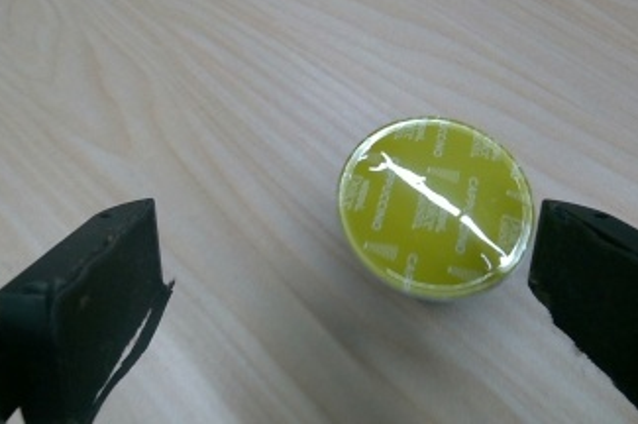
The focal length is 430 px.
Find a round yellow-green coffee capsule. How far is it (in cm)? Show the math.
Pixel: (434, 193)
Opposite edges: (344, 230), (526, 185)
Size in the image = √((526 − 344)² + (230 − 185)²) = 187 px
Physical size ≈ 5.0 cm
Depth = focal length × physical size / size in the image = 430 × 5.0 / 187 = 11.5 cm
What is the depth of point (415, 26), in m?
0.188
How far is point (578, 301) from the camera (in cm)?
8.2
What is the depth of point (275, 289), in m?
0.145
